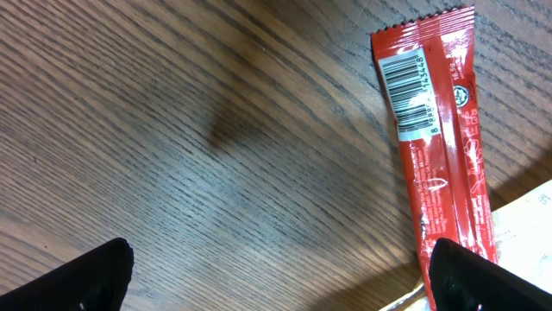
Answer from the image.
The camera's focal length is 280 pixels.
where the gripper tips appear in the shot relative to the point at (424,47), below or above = below
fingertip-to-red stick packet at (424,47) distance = 9.2 centimetres
